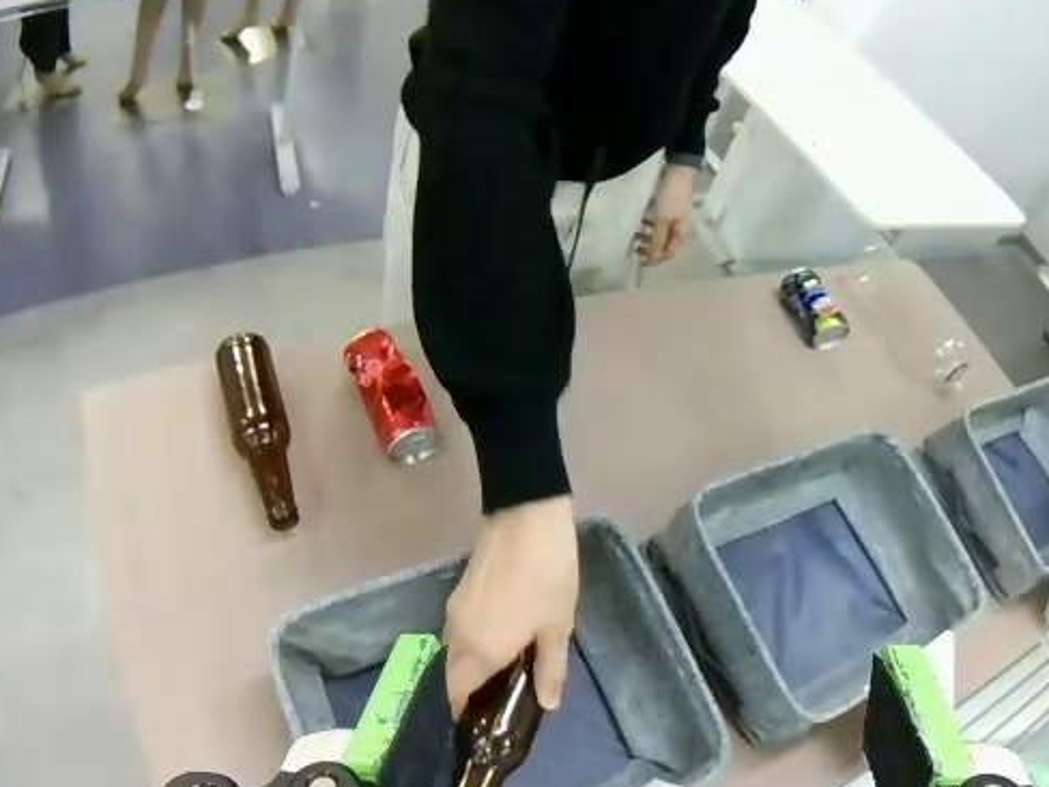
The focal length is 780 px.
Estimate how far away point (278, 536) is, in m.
0.66
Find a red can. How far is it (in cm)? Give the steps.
Position in the image: (388, 385)
Opposite edges: (365, 408), (420, 384)
Apparent span = sqrt((420 - 365)^2 + (408 - 384)^2) = 60 px
Real span ≈ 5.9 cm
Depth = focal length * real span / apparent span = 780 * 5.9 / 60 = 76.7 cm
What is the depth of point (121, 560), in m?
0.58
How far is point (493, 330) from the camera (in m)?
0.49
